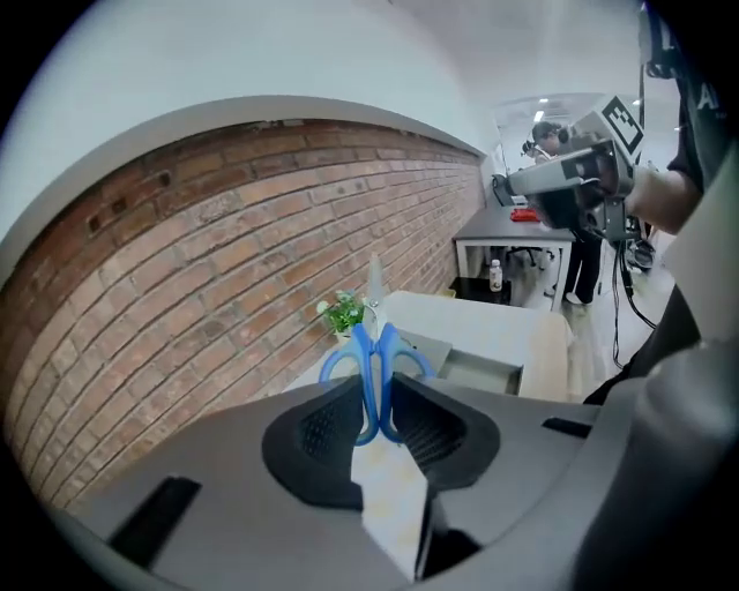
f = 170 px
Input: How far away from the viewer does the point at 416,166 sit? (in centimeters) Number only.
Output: 79.5
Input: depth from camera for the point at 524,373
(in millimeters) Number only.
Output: 293
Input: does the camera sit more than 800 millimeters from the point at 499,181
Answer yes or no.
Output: Yes
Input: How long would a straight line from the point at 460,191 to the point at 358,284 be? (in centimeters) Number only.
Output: 135.6
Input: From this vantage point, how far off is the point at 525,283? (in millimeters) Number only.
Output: 1719
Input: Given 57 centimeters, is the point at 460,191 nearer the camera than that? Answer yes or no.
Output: No
